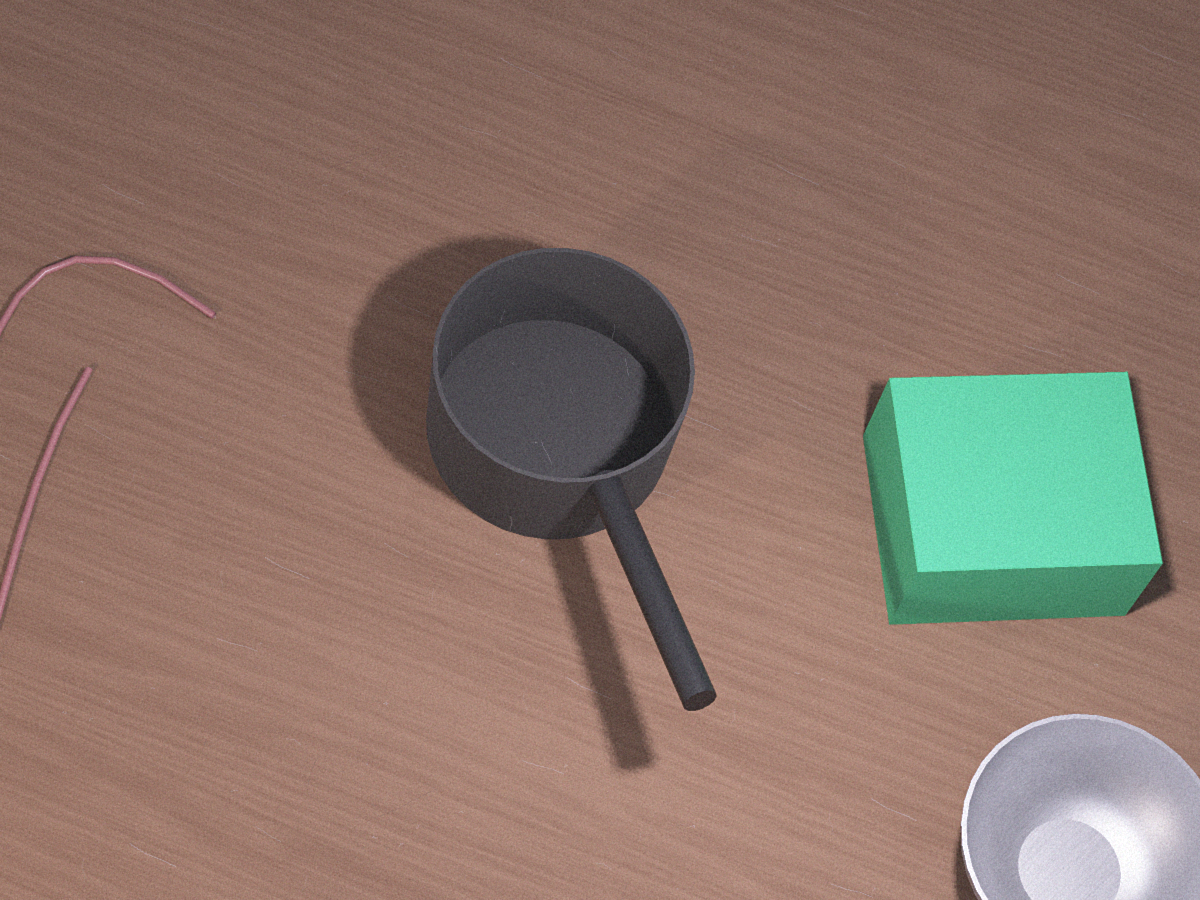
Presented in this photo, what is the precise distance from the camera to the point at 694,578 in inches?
79.80

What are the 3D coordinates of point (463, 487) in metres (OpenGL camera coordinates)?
(-0.089, -0.025, -2.008)

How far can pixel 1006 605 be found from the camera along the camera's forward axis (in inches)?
79.38

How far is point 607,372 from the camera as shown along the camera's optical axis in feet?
6.83

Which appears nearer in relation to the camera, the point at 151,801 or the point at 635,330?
the point at 151,801

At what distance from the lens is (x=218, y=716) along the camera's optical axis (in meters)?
1.95

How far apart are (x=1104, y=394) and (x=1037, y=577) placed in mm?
137

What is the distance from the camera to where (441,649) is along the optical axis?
6.506 feet

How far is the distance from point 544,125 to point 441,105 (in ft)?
0.24

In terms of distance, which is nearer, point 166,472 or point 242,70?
point 166,472

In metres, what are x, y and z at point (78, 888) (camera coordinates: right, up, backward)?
(-0.320, -0.269, -1.886)

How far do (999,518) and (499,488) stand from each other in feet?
1.06

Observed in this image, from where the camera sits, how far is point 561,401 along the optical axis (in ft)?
6.78

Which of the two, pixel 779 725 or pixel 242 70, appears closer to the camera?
pixel 779 725

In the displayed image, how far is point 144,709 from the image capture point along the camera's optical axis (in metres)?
1.94

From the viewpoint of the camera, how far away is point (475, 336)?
6.805ft

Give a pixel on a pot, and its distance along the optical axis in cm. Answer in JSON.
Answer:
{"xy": [568, 408], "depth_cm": 206.5}

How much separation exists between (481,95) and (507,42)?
49 millimetres
